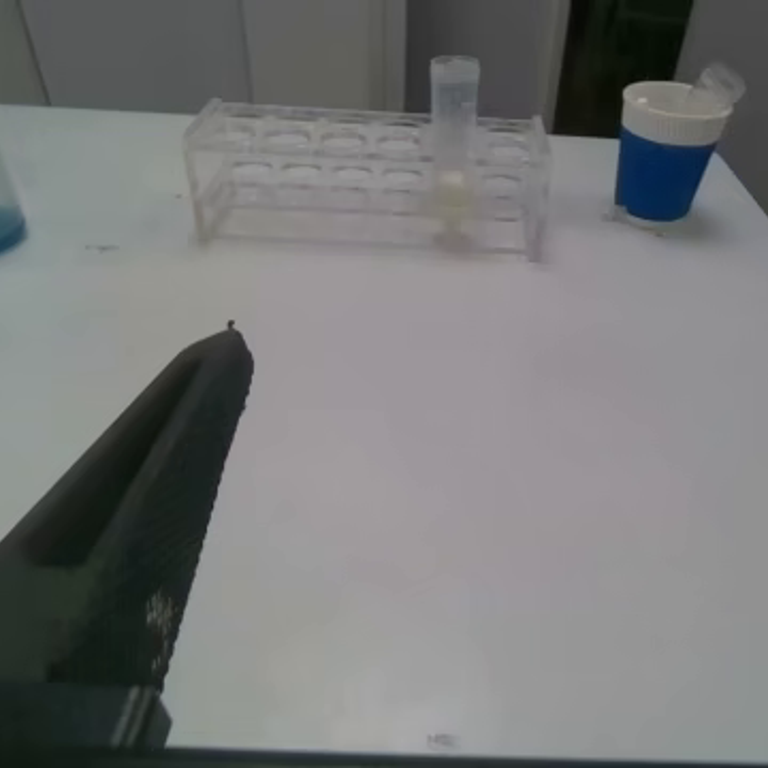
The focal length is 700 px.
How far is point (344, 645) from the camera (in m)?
0.26
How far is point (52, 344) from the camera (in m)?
0.39
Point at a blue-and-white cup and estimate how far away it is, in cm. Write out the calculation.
Pixel: (677, 114)
Opposite edges: (667, 220), (679, 84)
Span in the image = √((679 - 667)² + (220 - 84)²) = 137 px
Physical span ≈ 10.0 cm
Distance = focal length × physical span / span in the image = 700 × 10.0 / 137 = 51.1 cm
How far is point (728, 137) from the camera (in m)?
1.54
